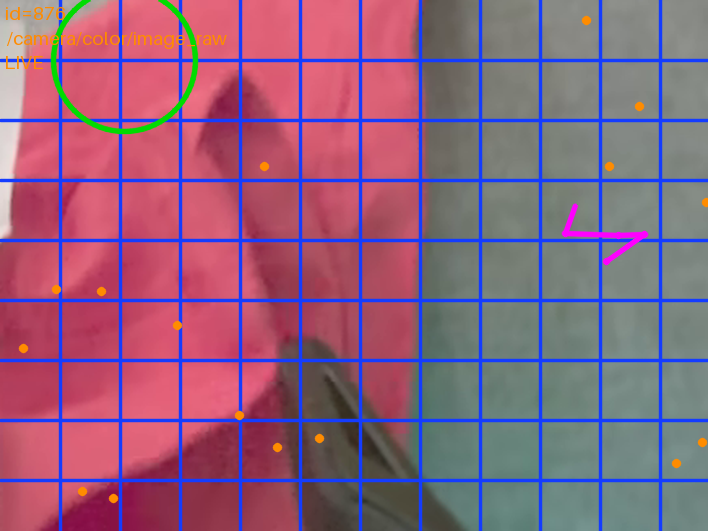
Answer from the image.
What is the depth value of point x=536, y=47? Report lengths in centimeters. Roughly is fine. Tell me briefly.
18 cm from the camera.
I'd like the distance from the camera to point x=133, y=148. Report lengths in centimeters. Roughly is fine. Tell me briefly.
About 12 cm.
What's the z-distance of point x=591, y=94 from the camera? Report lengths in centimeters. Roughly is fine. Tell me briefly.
About 17 cm.
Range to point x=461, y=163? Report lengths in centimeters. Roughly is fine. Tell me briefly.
About 16 cm.
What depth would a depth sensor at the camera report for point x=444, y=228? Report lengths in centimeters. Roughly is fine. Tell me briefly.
Approximately 16 cm.
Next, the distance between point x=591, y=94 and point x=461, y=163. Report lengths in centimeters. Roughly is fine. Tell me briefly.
3 cm or so.
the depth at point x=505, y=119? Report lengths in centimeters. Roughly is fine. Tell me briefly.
17 cm, roughly.
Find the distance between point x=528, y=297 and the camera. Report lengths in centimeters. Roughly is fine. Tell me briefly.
About 15 cm from the camera.
